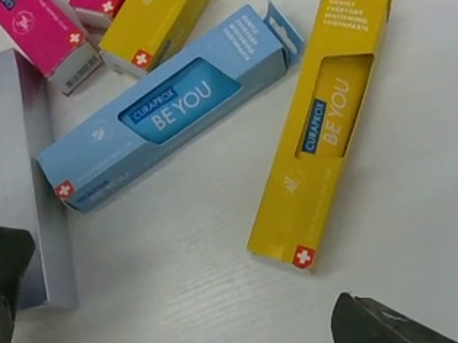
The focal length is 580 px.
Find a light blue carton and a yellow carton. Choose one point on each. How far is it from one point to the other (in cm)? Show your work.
Light blue carton: pixel (235, 60), depth ~ 32.9 cm
Yellow carton: pixel (312, 153), depth ~ 31.0 cm
Gap in the image plane ~ 6.9 cm
Depth gap = 32.9 - 31.0 = 1.9 cm
Straight-line distance = sqrt(gap in the image plane**2 + depth gap**2) = sqrt(6.9**2 + 1.9**2) = 7.2 cm
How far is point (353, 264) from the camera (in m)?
0.323
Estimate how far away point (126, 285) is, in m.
0.355
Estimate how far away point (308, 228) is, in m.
0.297
